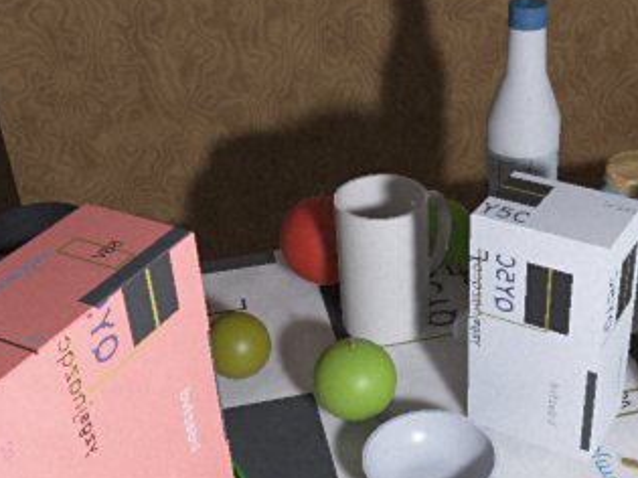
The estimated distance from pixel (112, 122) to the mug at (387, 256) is 54.1 centimeters.
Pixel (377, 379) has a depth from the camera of 71.3 centimeters.
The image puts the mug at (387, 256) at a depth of 77.3 centimeters.
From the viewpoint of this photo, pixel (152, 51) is 117.8 centimeters away.
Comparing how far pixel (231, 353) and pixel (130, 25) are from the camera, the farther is pixel (130, 25).
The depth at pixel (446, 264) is 88.9 centimeters.
